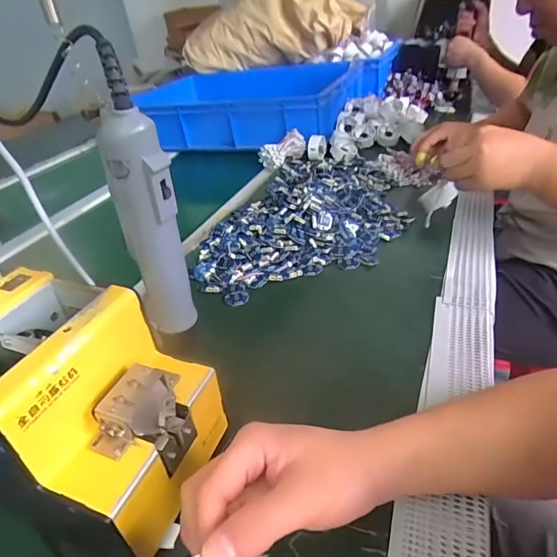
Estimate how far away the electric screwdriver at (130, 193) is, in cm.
27.8
